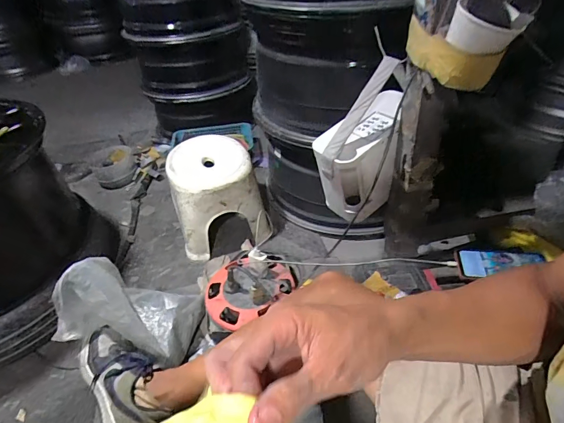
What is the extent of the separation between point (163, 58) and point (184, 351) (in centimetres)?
82.6

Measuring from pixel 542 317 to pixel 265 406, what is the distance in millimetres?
283

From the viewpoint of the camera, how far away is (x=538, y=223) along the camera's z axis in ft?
2.414

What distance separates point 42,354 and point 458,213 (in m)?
1.298

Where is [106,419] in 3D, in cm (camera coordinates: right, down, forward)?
(-30.5, 36.2, 64.4)

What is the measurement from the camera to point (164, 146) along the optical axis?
1.380 meters

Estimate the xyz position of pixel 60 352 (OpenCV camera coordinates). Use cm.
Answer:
(-48.9, 31.2, 82.0)

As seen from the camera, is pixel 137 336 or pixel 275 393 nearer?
pixel 275 393

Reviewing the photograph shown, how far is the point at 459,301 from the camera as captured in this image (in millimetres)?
315

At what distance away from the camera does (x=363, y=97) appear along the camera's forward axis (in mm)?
600

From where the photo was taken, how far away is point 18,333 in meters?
0.772

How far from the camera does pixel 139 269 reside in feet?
3.242

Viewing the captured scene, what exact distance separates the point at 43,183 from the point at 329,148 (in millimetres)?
681

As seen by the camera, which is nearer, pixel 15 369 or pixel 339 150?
pixel 339 150

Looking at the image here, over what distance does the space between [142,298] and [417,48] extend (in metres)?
0.705

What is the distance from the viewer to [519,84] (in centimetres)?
96.2

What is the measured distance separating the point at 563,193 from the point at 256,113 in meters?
0.733

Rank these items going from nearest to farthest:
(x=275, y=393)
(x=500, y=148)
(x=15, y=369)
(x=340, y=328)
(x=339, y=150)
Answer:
(x=275, y=393) → (x=340, y=328) → (x=339, y=150) → (x=15, y=369) → (x=500, y=148)

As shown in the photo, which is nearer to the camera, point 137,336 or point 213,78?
point 137,336

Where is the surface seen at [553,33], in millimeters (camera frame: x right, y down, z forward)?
(640, -420, 853)

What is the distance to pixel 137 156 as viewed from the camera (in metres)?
1.322

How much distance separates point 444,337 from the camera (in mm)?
307

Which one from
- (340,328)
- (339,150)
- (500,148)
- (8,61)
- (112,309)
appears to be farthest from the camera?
(8,61)
